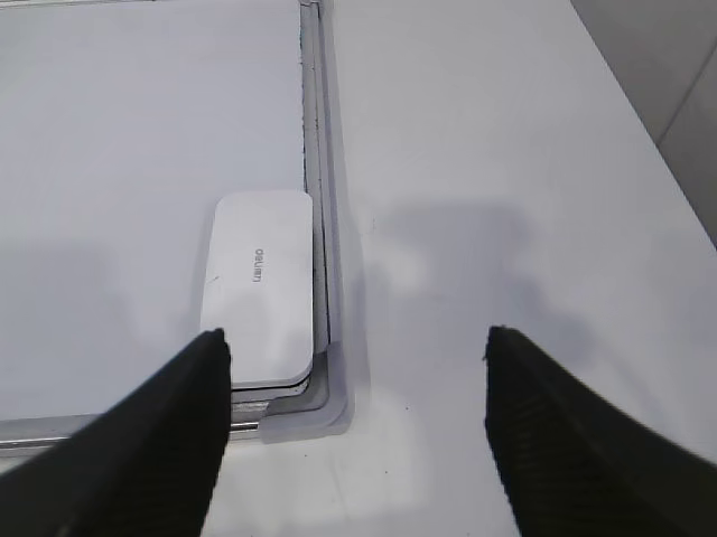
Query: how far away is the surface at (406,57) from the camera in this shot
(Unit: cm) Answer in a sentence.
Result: From the lens, the surface at (406,57) is about 51.2 cm away.
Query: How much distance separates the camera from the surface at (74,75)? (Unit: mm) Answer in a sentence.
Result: The surface at (74,75) is at a depth of 484 mm.
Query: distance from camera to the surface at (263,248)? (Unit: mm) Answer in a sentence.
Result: In this image, the depth of the surface at (263,248) is roughly 328 mm.
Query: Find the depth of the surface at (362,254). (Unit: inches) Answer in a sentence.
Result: From the lens, the surface at (362,254) is about 14.8 in away.
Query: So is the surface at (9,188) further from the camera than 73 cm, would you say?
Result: nope
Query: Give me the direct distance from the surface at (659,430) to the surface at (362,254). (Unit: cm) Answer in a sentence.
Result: The Euclidean distance from the surface at (659,430) to the surface at (362,254) measures 20.3 cm.
